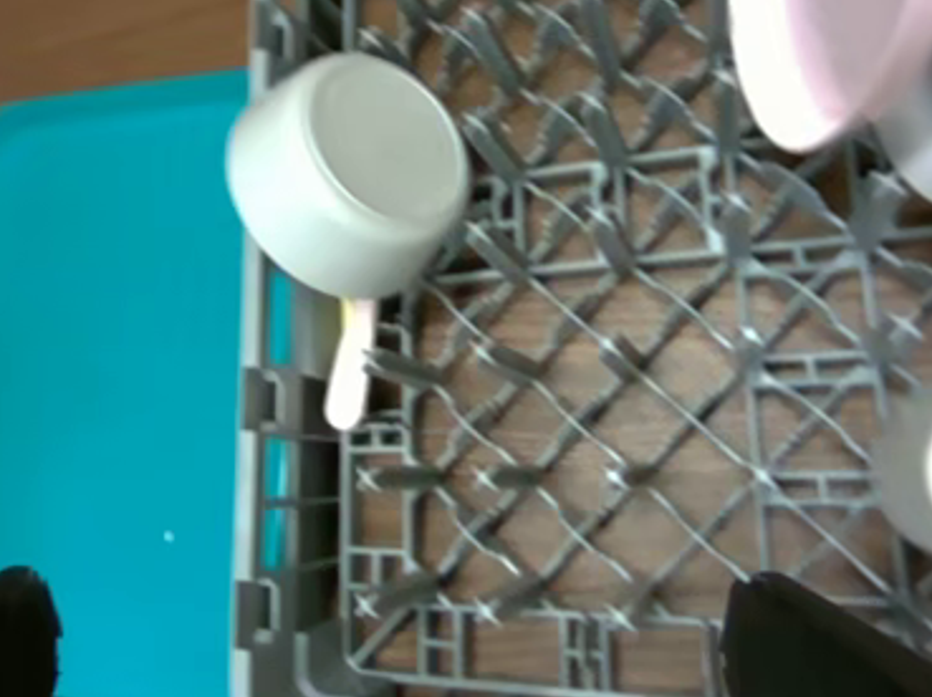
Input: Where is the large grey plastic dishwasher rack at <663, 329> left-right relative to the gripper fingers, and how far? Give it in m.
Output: 0.131 m to the right
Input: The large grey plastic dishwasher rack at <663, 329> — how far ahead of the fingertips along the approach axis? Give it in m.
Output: about 0.288 m
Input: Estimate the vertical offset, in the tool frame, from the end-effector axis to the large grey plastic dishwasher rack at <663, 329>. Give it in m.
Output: 0.100 m down
